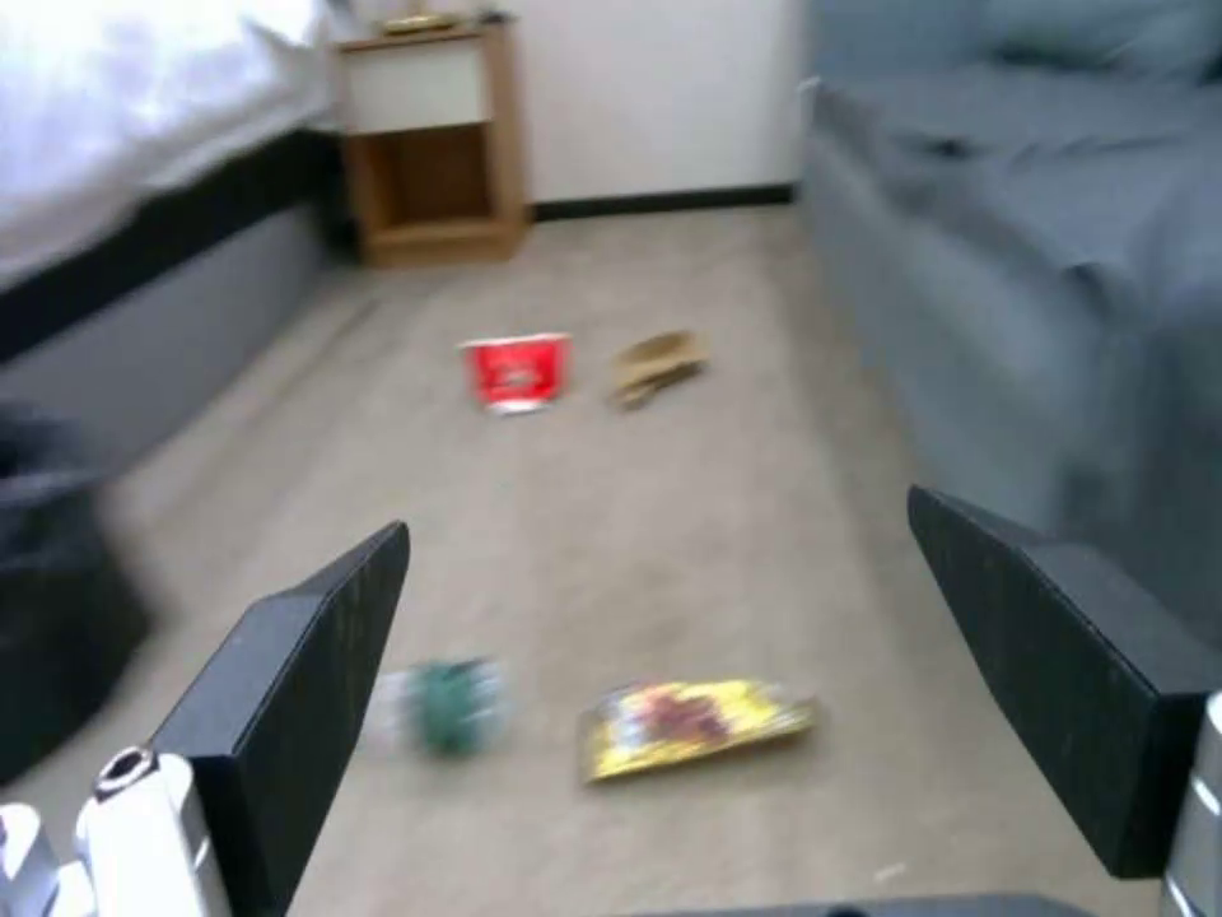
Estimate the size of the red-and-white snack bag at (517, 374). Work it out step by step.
Actual size ≈ 15.4 cm
Opposite edges: (474, 378), (565, 370)
Apparent size = √((565 − 474)² + (378 − 370)²) = 91 px
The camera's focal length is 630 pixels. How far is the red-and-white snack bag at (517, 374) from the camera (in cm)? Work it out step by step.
Distance from the camera = focal length × actual size ÷ apparent size = 630 × 15.4 ÷ 91 = 106.6 cm
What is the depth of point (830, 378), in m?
1.046
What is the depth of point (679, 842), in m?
0.497
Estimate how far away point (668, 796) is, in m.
0.525
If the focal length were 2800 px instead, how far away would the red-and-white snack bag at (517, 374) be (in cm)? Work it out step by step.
Distance from the camera = focal length × actual size ÷ apparent size = 2800 × 15.4 ÷ 91 = 473.8 cm
